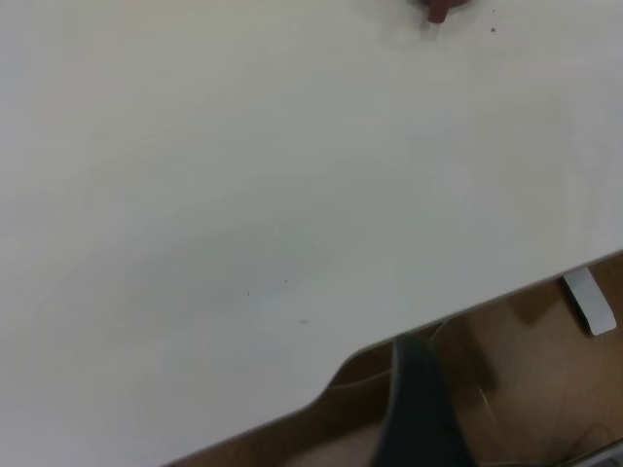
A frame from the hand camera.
Q1. Estimate how far from the lens point column 72, row 155 is.
A1. 51.0 centimeters

Q2. How far is point column 550, row 312 from me, looking through this camera?
A2. 147.9 centimeters

Q3. how far away is point column 94, row 225 from the camera in this shot
A3. 48.9 centimeters

Q4. Could you estimate how far point column 194, row 256 is from the camera?
A4. 48.2 centimeters

Q5. how far away is point column 41, row 20 from the camera in this shot
A5. 55.9 centimeters

